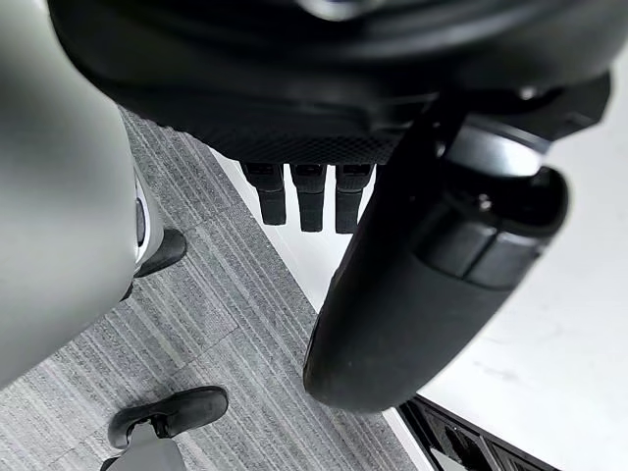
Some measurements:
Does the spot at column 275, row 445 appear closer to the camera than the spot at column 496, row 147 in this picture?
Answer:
No.
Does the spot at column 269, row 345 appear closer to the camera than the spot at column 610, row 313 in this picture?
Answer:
No.
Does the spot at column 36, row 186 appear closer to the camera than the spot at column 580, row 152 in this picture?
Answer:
Yes.
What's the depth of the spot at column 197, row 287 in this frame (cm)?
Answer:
About 56.3 cm.
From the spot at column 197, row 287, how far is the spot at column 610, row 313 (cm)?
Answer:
About 57.4 cm.
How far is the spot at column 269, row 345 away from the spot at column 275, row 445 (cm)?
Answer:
About 20.3 cm.
